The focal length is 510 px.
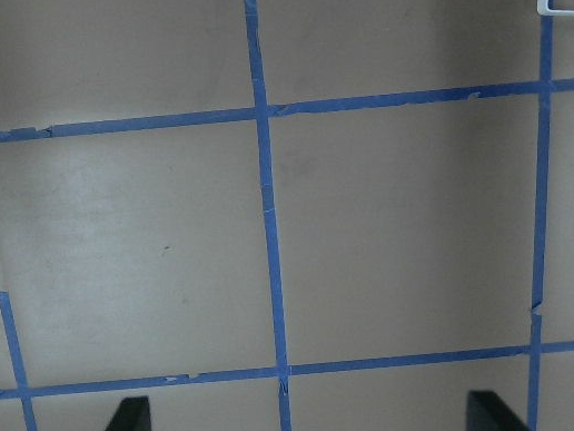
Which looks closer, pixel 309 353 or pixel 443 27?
pixel 443 27

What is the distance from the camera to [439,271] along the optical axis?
0.47m

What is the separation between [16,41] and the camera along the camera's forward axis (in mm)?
409

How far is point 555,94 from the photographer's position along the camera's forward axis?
0.44 m

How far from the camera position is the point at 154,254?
456 mm

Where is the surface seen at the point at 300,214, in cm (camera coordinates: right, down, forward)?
(1.2, -0.1, 45.3)

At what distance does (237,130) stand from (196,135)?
35 mm

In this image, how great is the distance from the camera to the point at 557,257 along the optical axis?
47.4 centimetres

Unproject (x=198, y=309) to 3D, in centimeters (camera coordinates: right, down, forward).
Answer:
(-8.1, 8.6, 46.9)

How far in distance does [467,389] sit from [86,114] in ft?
1.42

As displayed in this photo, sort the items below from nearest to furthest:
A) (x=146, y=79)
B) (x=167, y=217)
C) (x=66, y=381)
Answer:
(x=146, y=79) < (x=167, y=217) < (x=66, y=381)

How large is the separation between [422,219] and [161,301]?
245mm

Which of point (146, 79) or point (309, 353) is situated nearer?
point (146, 79)

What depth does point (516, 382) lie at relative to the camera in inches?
19.74

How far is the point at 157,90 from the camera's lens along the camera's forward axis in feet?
1.39

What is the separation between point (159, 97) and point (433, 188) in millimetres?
247

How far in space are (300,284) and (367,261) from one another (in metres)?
0.06

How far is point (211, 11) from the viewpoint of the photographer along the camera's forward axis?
1.351 ft

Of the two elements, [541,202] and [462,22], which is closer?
[462,22]

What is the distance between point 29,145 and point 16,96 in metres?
0.04

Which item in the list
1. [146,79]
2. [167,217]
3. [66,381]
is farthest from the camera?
[66,381]

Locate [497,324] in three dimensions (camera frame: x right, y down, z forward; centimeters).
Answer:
(19.7, 10.2, 48.6)

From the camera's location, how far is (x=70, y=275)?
0.46 metres
